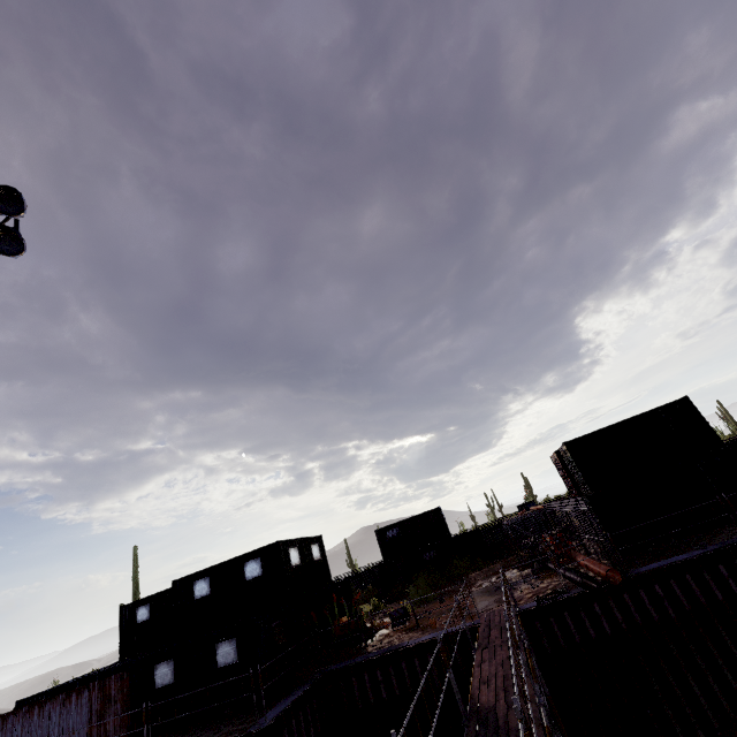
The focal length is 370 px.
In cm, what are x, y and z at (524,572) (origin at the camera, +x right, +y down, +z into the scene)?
(838, 1098, 1980)

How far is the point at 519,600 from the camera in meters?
14.4

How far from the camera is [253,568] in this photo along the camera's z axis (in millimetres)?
17250

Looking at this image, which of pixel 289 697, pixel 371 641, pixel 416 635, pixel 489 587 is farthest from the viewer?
pixel 489 587

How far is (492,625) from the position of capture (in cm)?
1235

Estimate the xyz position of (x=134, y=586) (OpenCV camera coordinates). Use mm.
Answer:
(-18234, 16979, 28672)

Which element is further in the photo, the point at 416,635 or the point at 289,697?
the point at 416,635

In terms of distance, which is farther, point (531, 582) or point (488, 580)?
point (488, 580)

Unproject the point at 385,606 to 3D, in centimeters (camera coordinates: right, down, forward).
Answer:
(117, 1671, 2589)

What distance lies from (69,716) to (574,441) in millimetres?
25103

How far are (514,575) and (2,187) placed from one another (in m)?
24.8

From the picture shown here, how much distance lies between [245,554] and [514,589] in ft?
41.0

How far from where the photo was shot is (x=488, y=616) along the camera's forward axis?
13.7 metres

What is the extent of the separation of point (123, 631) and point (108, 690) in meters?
7.11

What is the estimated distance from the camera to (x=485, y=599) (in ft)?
55.0

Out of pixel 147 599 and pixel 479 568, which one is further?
pixel 479 568

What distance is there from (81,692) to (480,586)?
19354 millimetres

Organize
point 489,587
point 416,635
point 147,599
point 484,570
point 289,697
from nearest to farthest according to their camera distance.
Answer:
1. point 289,697
2. point 416,635
3. point 489,587
4. point 147,599
5. point 484,570

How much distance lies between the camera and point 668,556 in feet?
43.4

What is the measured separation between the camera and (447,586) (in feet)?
83.4

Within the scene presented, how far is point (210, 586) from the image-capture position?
1755 centimetres

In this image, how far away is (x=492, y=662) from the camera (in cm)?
928

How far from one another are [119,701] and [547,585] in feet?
57.4
